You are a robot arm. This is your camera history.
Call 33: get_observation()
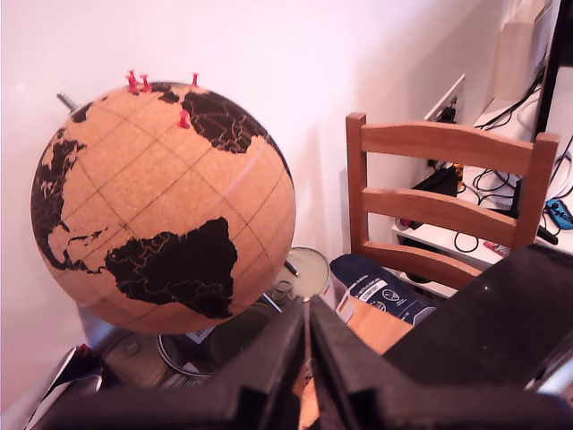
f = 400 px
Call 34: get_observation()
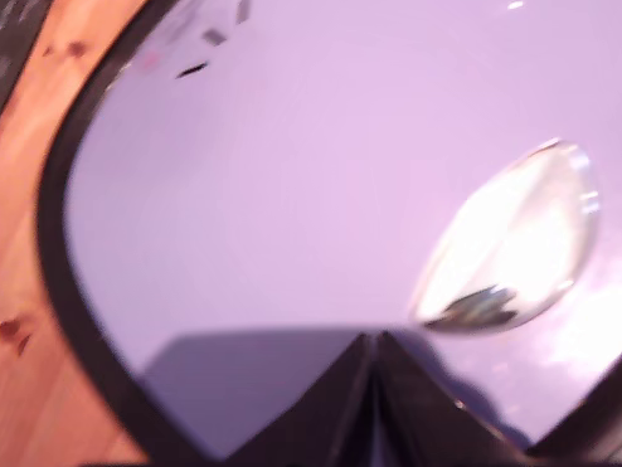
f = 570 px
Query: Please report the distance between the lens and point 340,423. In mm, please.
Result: 91
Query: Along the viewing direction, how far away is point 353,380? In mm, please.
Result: 106
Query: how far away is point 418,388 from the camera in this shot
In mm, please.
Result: 101
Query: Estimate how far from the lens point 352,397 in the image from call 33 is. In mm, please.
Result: 71
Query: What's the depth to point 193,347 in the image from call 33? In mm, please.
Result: 481
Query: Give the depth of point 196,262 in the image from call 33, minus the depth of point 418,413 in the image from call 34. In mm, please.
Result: 210
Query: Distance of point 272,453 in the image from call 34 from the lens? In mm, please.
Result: 83
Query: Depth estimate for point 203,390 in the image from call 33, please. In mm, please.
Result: 58
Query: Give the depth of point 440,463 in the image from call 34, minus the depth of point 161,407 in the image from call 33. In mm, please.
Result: 22
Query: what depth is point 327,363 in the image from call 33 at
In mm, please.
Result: 93
